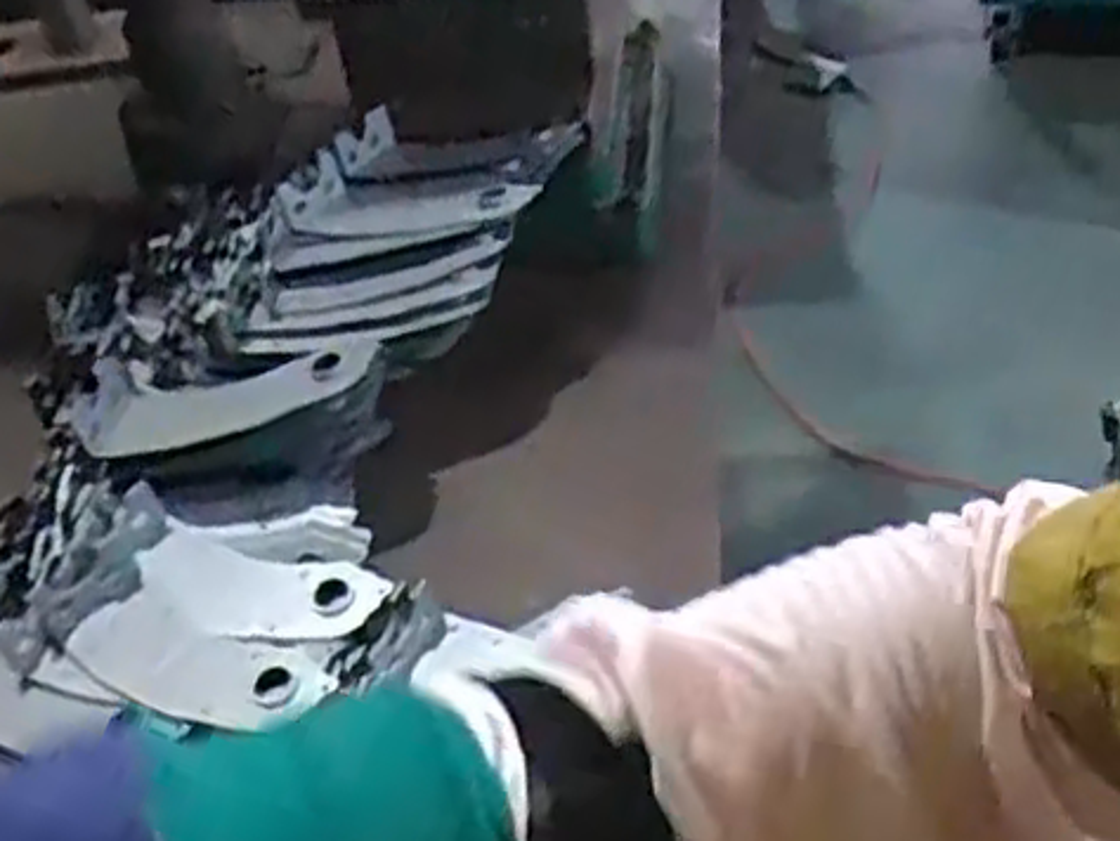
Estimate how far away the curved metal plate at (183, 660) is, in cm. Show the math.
Opposite edges: (82, 625), (307, 708)
Real span ≈ 13.8 cm
Apparent span = √((307 - 82)² + (708 - 625)²) = 240 px
Focal length ≈ 1410 px
Depth = focal length · real span / apparent span = 1410 · 13.8 / 240 = 81.1 cm
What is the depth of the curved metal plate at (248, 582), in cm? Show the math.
Opposite edges: (137, 556), (378, 607)
Real span ≈ 15.0 cm
Apparent span = √((378 - 137)² + (607 - 556)²) = 246 px
Depth = focal length · real span / apparent span = 1410 · 15.0 / 246 = 86.0 cm
